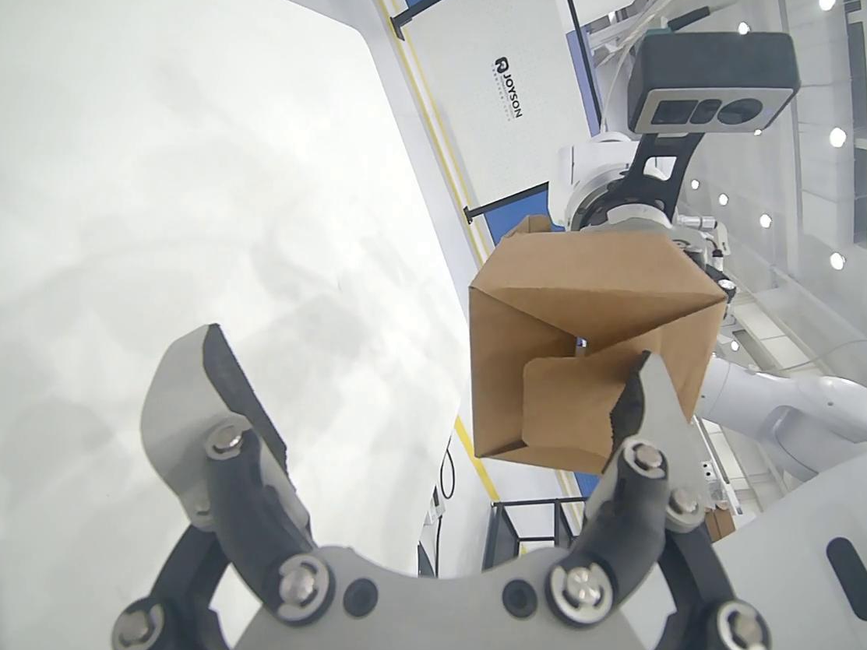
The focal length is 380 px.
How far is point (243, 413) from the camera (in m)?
0.085
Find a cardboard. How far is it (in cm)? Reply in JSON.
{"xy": [628, 293], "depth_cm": 11.7}
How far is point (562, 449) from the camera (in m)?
0.153
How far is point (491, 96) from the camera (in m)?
2.581
